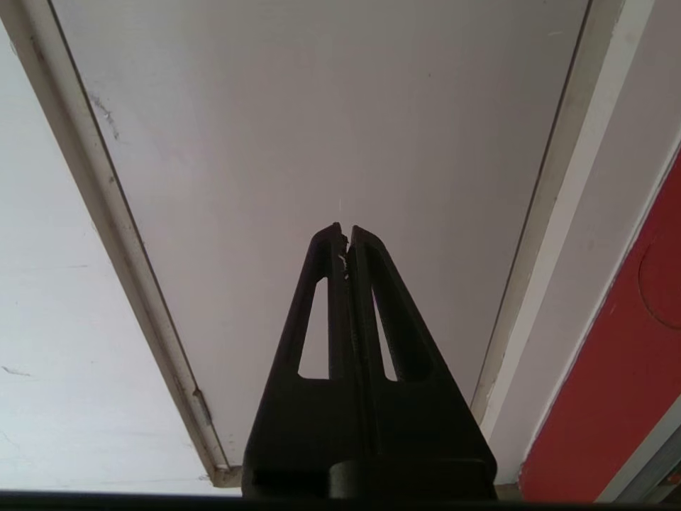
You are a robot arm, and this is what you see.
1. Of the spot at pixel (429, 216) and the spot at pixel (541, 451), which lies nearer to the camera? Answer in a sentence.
The spot at pixel (429, 216) is closest.
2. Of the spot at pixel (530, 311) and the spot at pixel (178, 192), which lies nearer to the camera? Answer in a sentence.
The spot at pixel (178, 192) is closest.
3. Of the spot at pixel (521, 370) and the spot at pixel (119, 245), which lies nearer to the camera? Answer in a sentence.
The spot at pixel (119, 245) is closest.
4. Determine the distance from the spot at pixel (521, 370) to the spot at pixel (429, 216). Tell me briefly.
Straight line: 35.0 cm.
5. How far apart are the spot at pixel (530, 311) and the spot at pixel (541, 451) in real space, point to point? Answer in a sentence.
It comes to 36.5 cm.
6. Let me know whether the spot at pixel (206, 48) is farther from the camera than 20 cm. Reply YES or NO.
YES.
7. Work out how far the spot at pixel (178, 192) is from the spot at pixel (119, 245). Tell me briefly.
About 11.7 cm.
